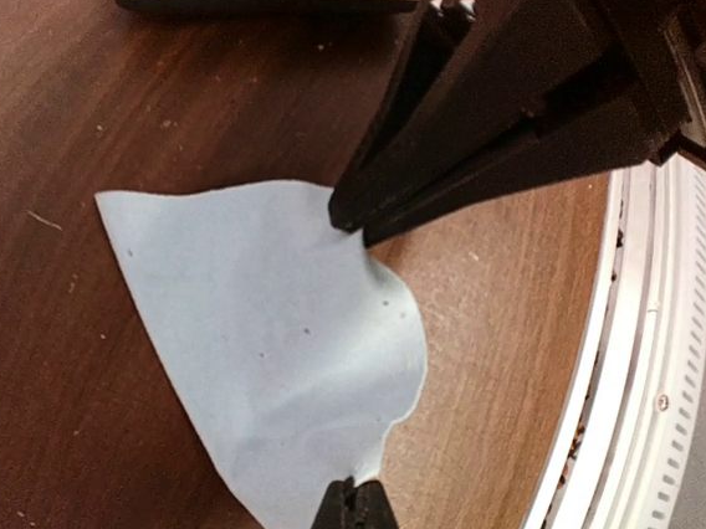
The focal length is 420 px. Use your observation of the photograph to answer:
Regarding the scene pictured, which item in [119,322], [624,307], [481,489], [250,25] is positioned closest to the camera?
[119,322]

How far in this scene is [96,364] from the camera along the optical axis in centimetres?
12.8

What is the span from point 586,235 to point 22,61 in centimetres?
31.0

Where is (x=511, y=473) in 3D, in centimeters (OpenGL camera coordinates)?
(7.1, -9.2, -16.1)

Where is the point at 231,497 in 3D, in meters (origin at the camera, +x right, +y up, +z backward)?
(-0.043, -0.082, -0.129)

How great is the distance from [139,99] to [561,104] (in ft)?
0.535

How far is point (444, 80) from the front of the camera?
0.076 m

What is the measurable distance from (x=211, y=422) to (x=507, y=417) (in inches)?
4.84

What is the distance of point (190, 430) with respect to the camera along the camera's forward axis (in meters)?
0.132

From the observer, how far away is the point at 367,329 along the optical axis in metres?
0.136

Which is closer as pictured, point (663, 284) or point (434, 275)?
point (434, 275)

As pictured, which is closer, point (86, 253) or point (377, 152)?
point (377, 152)

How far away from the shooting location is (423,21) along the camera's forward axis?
0.101 meters

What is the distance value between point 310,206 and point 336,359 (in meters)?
0.056

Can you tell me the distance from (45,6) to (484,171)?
23.9cm

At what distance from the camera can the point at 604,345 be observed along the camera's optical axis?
195 mm

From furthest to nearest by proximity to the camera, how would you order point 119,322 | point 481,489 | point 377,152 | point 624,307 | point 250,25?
point 624,307, point 250,25, point 481,489, point 119,322, point 377,152

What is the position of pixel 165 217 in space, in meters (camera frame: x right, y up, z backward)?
(-0.069, 0.018, -0.144)

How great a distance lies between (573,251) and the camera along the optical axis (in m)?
0.203

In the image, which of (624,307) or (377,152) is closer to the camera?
(377,152)

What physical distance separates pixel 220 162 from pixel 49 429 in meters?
0.123

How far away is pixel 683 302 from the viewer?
8.77 inches

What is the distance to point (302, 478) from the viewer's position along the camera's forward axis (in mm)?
121
